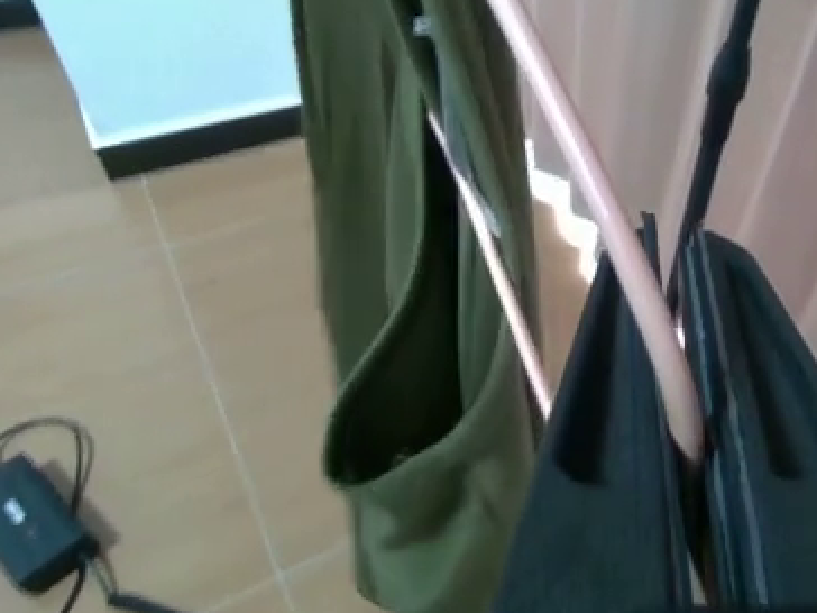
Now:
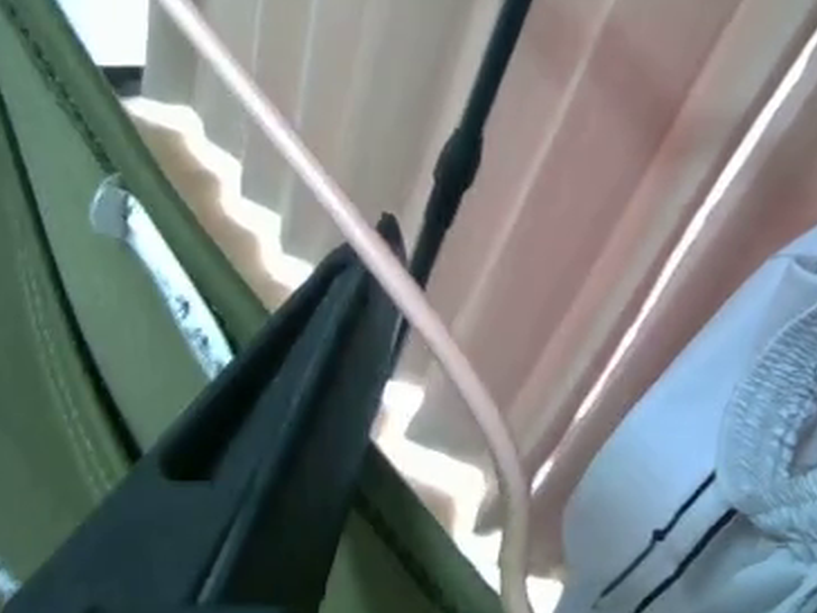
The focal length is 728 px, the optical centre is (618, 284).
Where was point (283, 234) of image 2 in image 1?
[569, 193]
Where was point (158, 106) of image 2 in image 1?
hidden
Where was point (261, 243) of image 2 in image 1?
[550, 204]
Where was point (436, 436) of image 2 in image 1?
hidden
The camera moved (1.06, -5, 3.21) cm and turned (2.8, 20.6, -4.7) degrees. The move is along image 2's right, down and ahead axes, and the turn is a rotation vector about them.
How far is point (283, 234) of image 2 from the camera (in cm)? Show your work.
In image 1: (569, 193)
Lens distortion: small
With the camera's turn undone = (569, 193) rotated by (-2.8, -20.6, 4.7) degrees = (296, 207)
Parallax in y = 207 - 234 = -27 px
Pixels from centre = 207 - 284 = -77 px
Depth = (focal length * move down - pixels from centre * move ahead) / parallax = (728 * (-5) - (-77) * 3.21) / (-27) = (-3640 - (-247.17)) / (-27) = -3392.83 / (-27) = 125.7 cm
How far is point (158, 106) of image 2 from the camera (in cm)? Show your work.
In image 1: hidden, so can't triangulate
Depth by eye ≈ 130.1 cm
